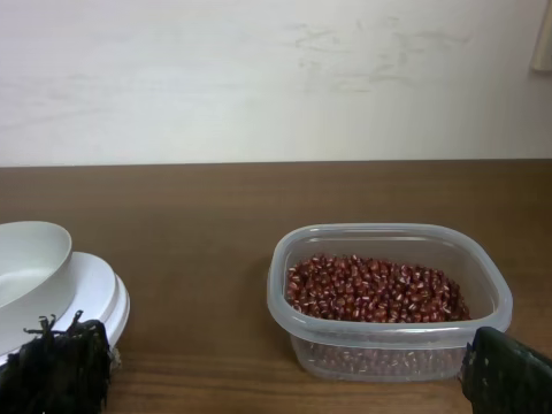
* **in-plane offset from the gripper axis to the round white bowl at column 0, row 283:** 246 millimetres to the left and 116 millimetres down.
